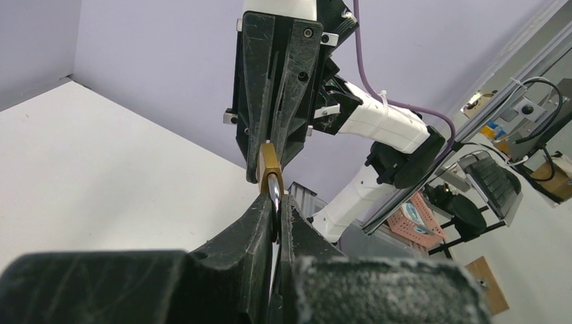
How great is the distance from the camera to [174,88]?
2.790 ft

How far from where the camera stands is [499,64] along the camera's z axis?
0.754 meters

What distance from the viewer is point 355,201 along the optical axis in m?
0.585

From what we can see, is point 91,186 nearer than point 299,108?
No

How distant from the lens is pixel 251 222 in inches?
4.03

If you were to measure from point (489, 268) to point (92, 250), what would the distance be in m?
2.838

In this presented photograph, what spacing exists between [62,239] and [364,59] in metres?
0.781

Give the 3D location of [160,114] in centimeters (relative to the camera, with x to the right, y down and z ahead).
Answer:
(-37.9, -14.4, 89.9)

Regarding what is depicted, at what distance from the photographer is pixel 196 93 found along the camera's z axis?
0.851m

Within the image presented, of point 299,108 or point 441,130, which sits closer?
point 299,108

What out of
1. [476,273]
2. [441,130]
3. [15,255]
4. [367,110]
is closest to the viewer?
[367,110]

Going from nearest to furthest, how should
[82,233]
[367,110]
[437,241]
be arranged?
[367,110] → [82,233] → [437,241]

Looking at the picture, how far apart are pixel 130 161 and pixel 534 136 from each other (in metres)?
0.925

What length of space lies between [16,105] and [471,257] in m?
3.112

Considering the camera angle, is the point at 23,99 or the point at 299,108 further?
the point at 23,99

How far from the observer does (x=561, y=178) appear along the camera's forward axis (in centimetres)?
228.5

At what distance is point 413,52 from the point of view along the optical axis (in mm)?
770

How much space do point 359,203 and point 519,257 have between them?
2.418 meters

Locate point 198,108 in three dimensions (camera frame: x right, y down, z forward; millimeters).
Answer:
(-255, -158, 875)

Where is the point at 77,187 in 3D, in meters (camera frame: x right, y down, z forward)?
(-0.430, 0.052, 0.611)

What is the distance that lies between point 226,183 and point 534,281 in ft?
7.956

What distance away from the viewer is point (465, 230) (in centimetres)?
170.4

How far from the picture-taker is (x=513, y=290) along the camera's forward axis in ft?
7.095
